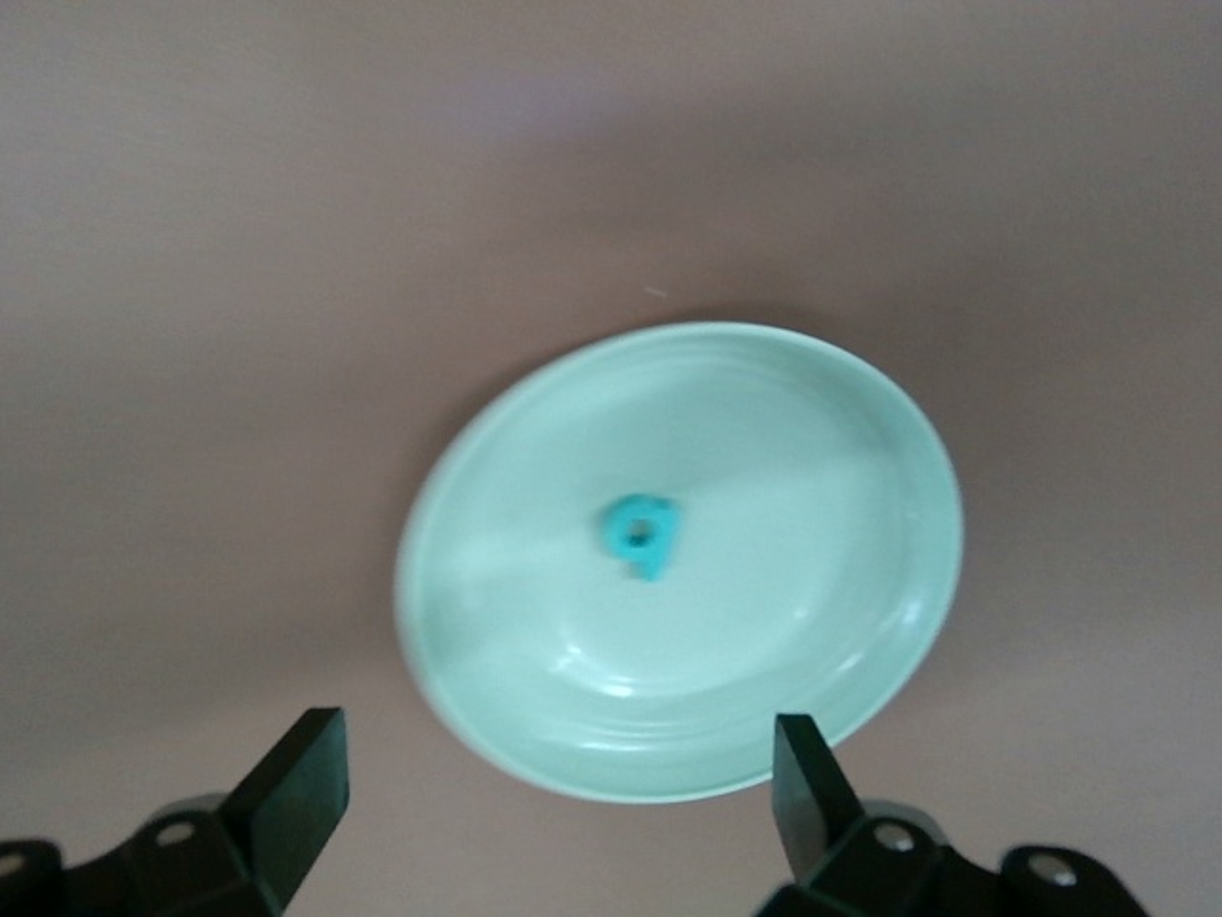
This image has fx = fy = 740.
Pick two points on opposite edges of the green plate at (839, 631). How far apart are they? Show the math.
Real size ≈ 19.7 cm
Edge pixels: (424, 694), (933, 427)
Size in the image = √((933 - 424)² + (694 - 427)²) = 575 px
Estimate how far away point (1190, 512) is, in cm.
30.4
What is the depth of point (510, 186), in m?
0.219
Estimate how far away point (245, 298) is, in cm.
22.3
